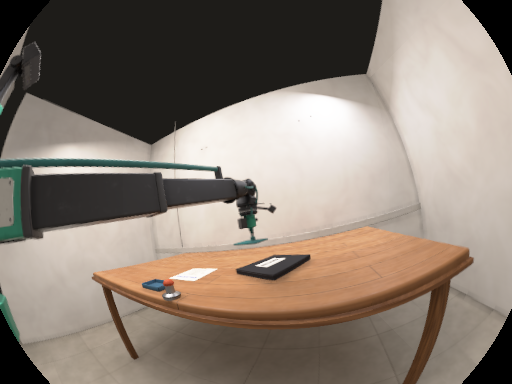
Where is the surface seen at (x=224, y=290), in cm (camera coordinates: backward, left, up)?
(-53.4, 11.4, -35.6)

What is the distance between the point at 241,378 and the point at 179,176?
220.1 centimetres

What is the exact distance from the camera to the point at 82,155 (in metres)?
1.190

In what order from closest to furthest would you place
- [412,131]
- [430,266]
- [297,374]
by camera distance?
[430,266], [297,374], [412,131]

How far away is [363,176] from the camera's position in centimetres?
140.4

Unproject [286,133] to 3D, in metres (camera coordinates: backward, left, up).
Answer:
(-1.692, -0.321, 0.616)

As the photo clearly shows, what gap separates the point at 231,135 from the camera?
6.211ft

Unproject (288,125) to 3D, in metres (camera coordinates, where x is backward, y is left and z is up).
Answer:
(-1.696, -0.348, 0.711)

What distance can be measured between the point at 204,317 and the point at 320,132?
1.747 meters

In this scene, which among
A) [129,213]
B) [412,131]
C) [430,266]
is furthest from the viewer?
[412,131]

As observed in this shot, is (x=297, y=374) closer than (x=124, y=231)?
Yes

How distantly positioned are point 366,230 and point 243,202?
1.023 meters

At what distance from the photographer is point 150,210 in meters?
0.257

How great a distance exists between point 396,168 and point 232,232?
1.854m

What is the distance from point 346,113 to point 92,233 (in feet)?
10.130

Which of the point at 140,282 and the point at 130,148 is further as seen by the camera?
the point at 130,148

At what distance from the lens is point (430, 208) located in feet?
3.215

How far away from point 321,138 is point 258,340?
1.930m

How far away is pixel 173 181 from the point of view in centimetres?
32.5

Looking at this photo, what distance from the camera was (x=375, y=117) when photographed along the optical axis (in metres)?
1.402

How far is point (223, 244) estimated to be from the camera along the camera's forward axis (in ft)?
5.770

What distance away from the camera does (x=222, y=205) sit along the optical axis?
1.816m

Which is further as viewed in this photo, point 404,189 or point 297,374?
point 404,189
